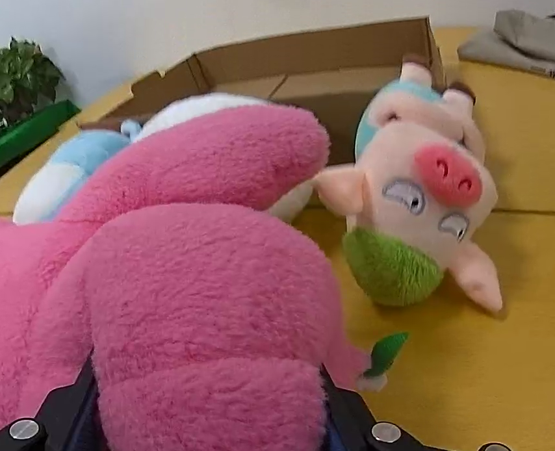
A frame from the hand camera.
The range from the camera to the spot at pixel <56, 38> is 117.3 cm.
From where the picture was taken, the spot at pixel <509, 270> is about 24.7 cm away.
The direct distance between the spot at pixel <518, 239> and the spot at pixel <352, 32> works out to 47.5 cm.
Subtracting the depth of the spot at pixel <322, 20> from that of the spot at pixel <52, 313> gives -84.2 cm.
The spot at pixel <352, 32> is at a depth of 60.6 cm.
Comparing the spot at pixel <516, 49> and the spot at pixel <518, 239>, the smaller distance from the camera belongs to the spot at pixel <518, 239>.
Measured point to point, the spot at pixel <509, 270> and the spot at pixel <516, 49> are 52.7 cm apart.
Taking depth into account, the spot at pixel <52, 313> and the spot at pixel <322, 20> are 103.4 cm apart.
